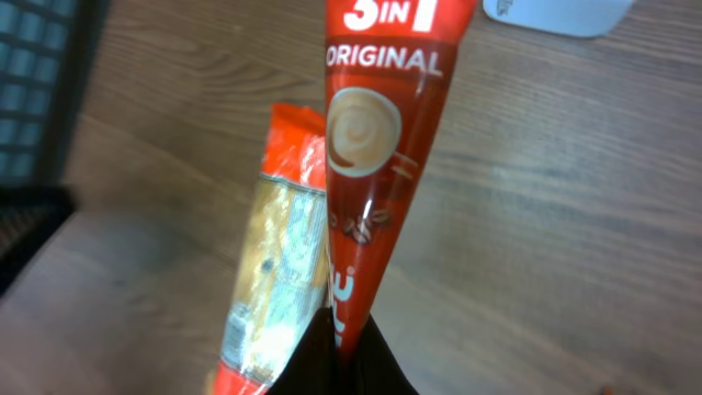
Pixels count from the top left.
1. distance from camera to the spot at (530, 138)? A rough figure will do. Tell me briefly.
Approximately 27 centimeters.
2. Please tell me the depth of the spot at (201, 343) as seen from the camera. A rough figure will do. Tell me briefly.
38 centimeters from the camera.
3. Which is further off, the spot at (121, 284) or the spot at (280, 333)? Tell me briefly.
the spot at (121, 284)
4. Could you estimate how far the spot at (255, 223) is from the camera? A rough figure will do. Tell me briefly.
32 centimeters, roughly.
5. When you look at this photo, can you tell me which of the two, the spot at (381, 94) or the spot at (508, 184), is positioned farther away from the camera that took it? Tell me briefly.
That would be the spot at (508, 184).
